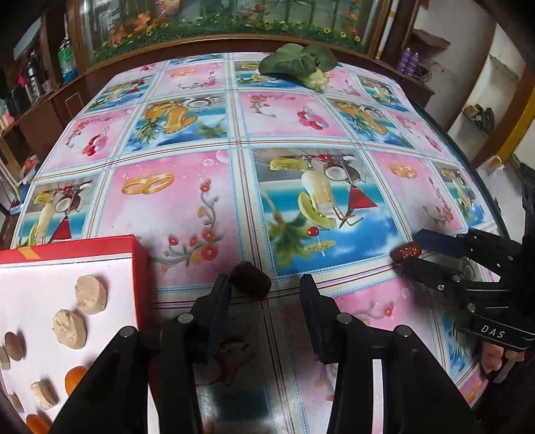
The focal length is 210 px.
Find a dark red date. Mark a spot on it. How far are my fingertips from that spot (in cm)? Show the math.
Where the fingertips would meet: at (264, 279), depth ≈ 13.1 cm
Dark red date: at (251, 278), depth ≈ 11.8 cm
Forward = object depth - fingertip depth = 11.8 - 13.1 = -1.3 cm
Right of the fingertips ≈ -0.8 cm
Down from the fingertips ≈ -0.4 cm
Total distance = sqrt(forward^2 + right^2 + down^2) = sqrt((-1.3)^2 + (-0.8)^2 + (-0.4)^2) = 1.6 cm
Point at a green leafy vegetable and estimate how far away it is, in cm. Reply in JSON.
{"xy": [299, 65], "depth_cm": 25.6}
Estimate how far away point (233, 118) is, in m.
0.212
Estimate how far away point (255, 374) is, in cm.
9.6
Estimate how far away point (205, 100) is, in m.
0.234
